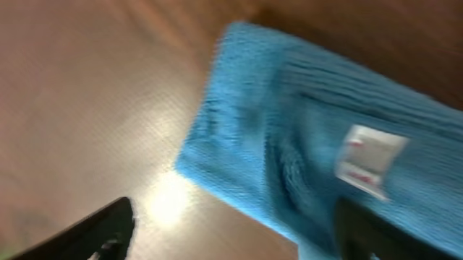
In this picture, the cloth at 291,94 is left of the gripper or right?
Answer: right
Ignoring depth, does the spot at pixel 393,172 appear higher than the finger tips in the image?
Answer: yes
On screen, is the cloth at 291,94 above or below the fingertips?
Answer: above
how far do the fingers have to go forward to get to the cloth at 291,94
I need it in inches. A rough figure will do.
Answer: 2 in
